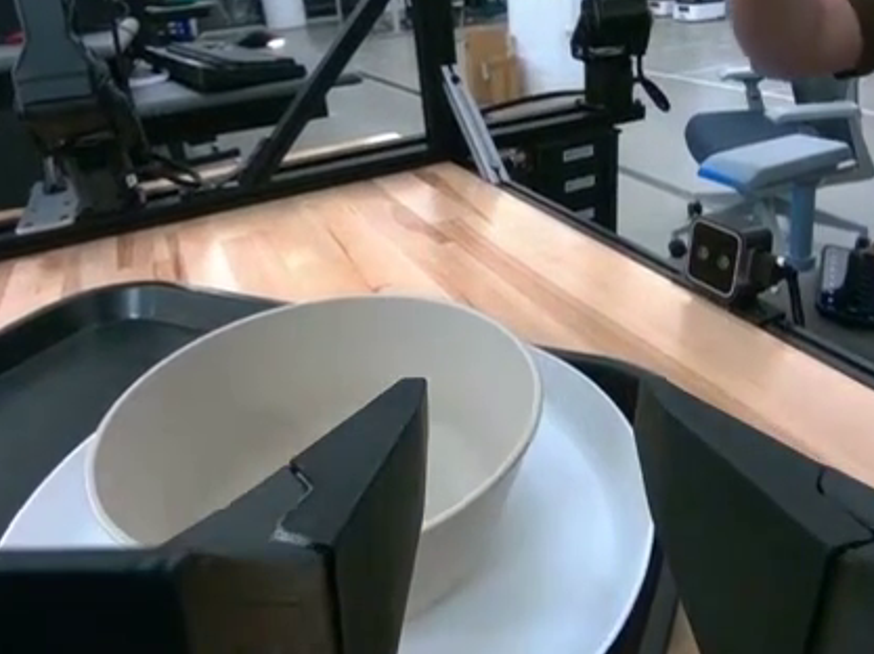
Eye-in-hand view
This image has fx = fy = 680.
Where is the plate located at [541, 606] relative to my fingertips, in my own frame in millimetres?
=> right: 16 mm, down: 143 mm, forward: 101 mm
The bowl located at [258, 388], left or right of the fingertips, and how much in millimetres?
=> left: 111 mm
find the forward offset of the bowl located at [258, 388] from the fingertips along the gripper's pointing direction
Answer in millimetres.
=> 188 mm
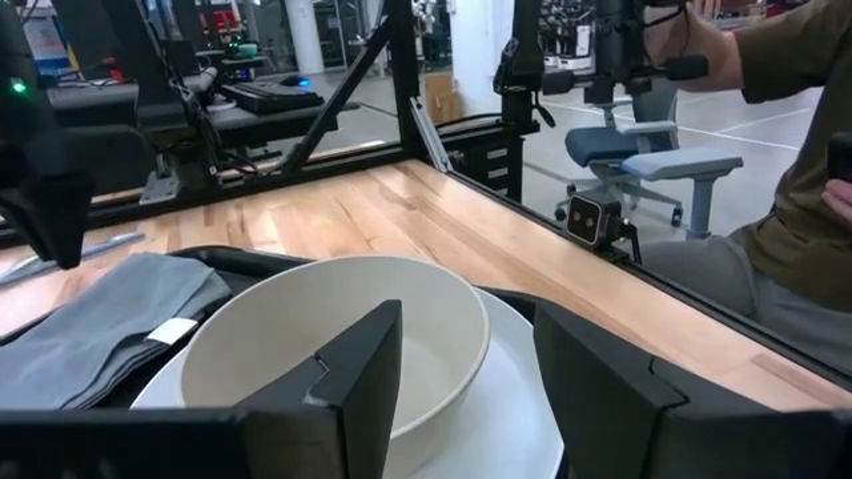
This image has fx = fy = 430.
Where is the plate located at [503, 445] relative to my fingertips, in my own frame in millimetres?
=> right: 33 mm, down: 141 mm, forward: 99 mm
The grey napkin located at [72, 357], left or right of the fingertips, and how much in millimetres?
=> left: 294 mm
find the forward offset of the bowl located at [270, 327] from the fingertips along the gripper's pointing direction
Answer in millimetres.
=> 170 mm
